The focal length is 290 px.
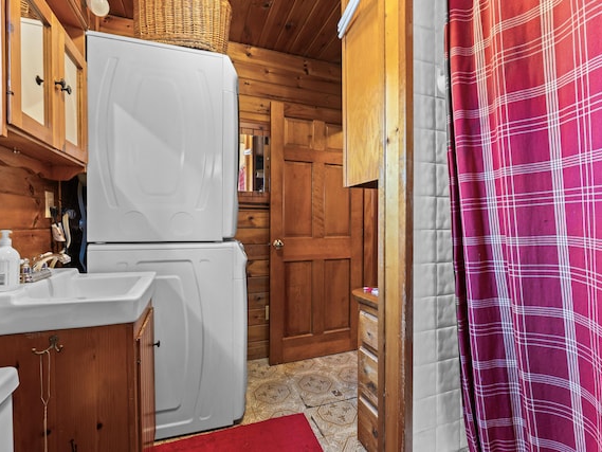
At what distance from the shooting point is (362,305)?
1.43 metres

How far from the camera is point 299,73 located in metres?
2.53

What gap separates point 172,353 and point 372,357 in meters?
1.01

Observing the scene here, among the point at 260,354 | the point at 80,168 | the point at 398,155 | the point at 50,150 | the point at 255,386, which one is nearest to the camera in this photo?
the point at 398,155

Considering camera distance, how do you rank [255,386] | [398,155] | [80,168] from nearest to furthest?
[398,155] < [80,168] < [255,386]

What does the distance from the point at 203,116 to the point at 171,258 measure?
0.77 metres

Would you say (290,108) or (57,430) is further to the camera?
(290,108)

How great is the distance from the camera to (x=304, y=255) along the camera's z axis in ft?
8.14

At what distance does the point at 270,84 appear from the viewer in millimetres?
2436

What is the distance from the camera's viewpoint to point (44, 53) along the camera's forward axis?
3.41ft

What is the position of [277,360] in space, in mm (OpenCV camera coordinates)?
(-192, 1090, 2371)

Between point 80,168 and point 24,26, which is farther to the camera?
point 80,168

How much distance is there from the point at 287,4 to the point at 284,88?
0.61 meters

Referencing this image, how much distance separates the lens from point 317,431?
1.62m

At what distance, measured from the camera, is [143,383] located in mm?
1102

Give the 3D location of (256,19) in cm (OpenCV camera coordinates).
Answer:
(-32, -148, 209)

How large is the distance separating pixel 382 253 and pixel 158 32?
164 centimetres

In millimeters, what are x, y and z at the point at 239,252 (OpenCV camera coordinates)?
(-342, 147, 1616)

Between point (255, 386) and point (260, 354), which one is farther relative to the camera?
point (260, 354)

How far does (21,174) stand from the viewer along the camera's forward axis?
1.20 meters

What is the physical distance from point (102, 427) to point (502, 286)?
1298mm

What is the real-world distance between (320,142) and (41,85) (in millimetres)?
1901

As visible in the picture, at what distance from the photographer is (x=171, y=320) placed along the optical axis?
1.50 metres
